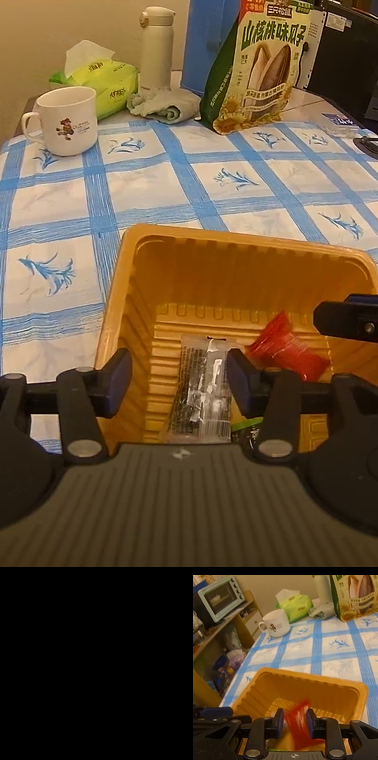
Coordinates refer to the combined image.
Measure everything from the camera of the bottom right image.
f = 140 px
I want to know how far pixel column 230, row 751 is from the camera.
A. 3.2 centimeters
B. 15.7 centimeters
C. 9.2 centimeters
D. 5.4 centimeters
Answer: D
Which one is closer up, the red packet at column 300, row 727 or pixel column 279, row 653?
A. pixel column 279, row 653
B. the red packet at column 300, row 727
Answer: B
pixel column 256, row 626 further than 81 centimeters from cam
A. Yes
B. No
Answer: A
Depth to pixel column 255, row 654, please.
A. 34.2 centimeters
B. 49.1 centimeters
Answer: B
